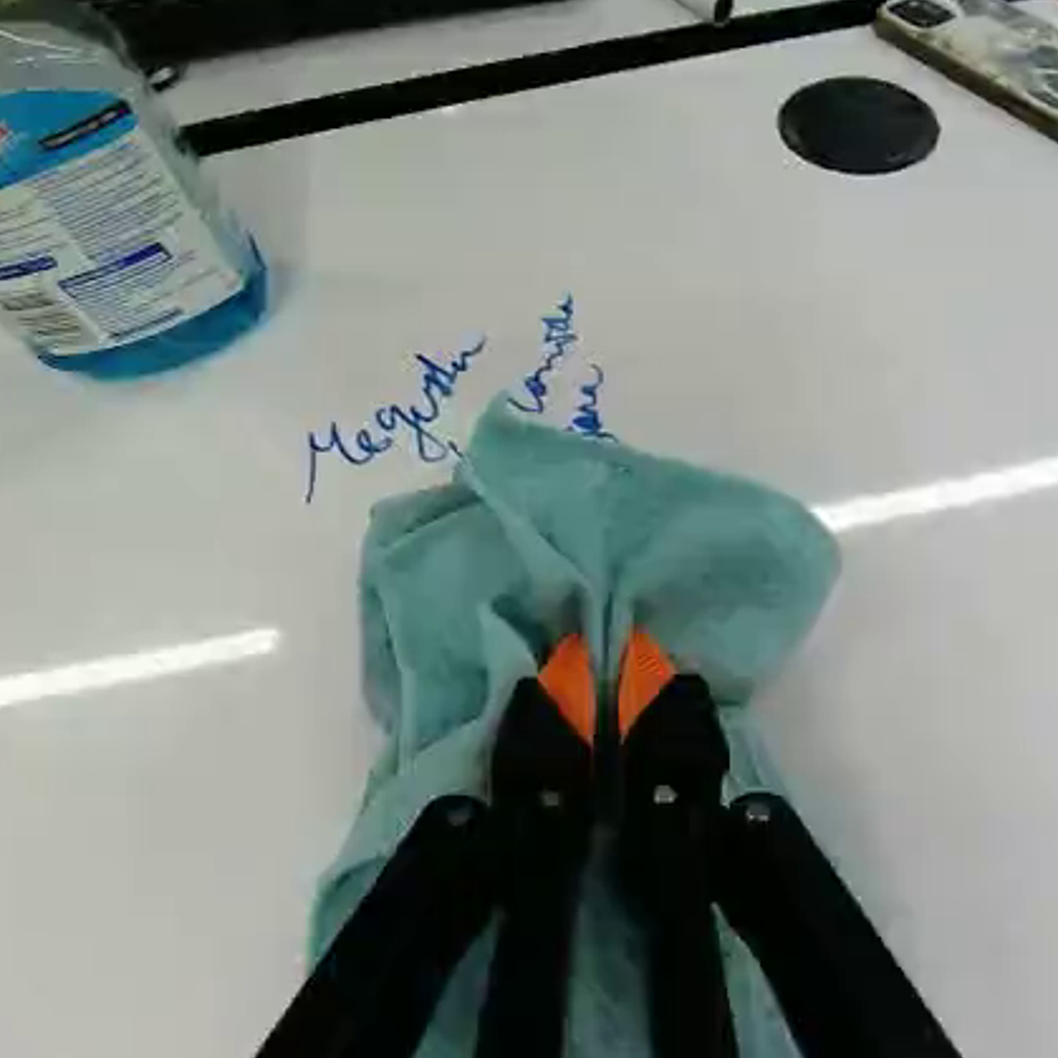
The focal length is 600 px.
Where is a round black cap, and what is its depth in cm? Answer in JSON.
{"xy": [859, 127], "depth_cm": 34.4}
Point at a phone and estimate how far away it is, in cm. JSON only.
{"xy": [1016, 56], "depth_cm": 35.0}
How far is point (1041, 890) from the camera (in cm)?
18.8
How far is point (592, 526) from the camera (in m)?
0.19
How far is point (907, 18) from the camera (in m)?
0.37
